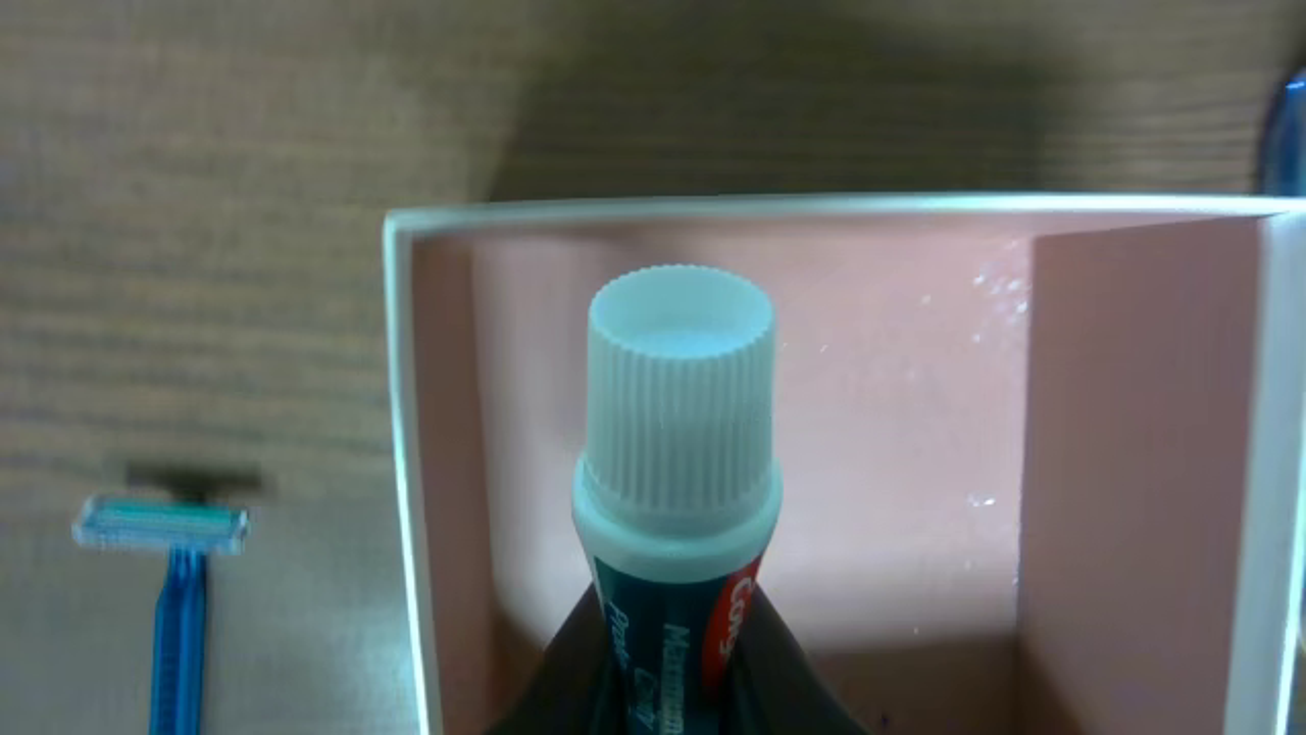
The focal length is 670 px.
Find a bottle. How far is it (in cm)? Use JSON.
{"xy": [678, 472], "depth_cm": 5.1}
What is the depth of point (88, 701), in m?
0.208
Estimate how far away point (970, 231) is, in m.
0.217
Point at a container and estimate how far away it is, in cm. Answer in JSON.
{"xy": [1031, 578], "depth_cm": 22.9}
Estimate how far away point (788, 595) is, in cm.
22.9
